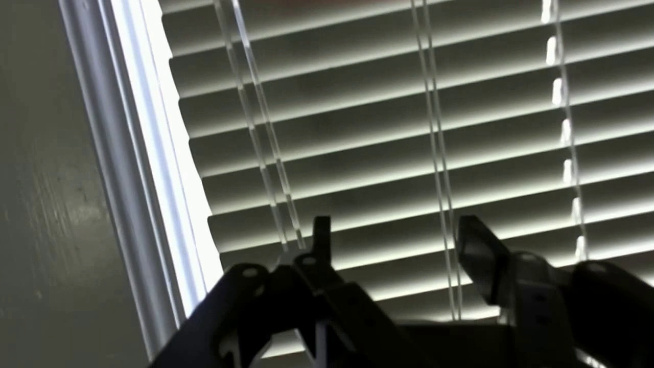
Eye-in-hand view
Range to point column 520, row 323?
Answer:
Roughly 0.09 metres
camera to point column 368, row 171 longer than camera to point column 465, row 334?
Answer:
Yes
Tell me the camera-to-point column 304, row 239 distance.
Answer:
Roughly 0.26 metres
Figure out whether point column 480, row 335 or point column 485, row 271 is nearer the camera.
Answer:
Point column 480, row 335
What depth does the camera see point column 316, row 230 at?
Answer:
Roughly 0.15 metres
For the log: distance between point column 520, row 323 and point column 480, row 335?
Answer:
Roughly 0.01 metres
